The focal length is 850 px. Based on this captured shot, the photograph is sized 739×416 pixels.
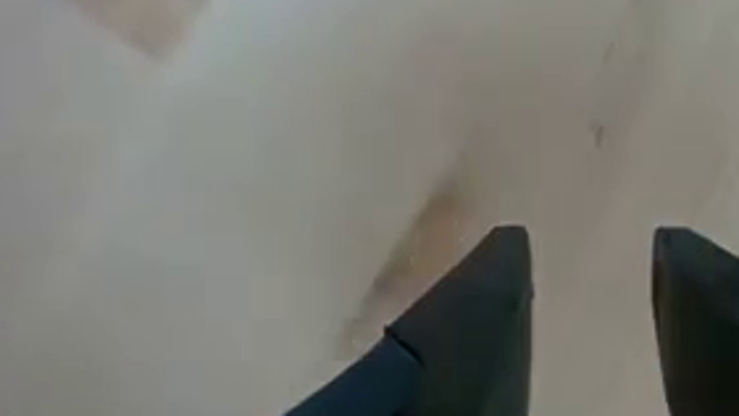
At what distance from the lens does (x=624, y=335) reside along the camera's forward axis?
0.463 ft

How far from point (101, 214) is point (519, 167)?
0.064 meters

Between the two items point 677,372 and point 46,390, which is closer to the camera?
point 677,372

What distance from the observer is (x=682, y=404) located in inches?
3.32

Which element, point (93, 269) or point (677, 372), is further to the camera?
point (93, 269)

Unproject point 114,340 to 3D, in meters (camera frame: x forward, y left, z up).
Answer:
(0.141, 0.038, -0.020)

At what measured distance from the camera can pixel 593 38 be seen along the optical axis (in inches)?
5.07

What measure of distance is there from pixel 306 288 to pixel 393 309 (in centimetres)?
1.4

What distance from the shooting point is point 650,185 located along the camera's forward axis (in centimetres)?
13.5

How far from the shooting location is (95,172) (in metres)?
0.134

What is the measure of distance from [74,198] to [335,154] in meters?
0.039

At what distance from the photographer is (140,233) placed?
0.448ft

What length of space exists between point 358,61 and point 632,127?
45mm

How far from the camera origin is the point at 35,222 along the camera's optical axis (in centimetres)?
13.6

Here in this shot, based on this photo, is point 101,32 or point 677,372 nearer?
point 677,372

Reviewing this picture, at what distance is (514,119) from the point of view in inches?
5.21

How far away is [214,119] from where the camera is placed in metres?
0.133

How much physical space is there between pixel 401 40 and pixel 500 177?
0.027 metres

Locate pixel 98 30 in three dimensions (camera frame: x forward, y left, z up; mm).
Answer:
(129, 39, 26)

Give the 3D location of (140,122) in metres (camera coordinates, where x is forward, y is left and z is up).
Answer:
(0.133, 0.033, 0.013)
